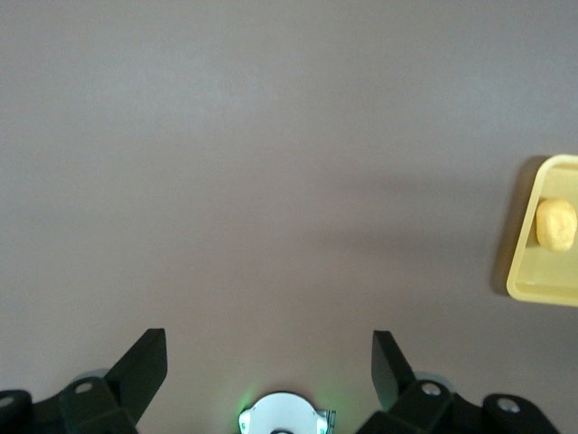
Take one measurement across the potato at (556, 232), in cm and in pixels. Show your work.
True size ≈ 8.7 cm
Edge pixels: (556, 199), (556, 251)
Size in the image = 251 - 199 = 52 px
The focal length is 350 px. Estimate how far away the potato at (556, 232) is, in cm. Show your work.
Distance from the camera = focal length · true size / size in the image = 350 · 8.7 / 52 = 58.6 cm
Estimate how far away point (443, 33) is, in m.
0.532
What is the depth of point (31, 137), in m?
0.597
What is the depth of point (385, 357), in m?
0.128
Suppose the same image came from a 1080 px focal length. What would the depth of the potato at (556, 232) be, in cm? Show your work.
Distance from the camera = focal length · true size / size in the image = 1080 · 8.7 / 52 = 180.7 cm
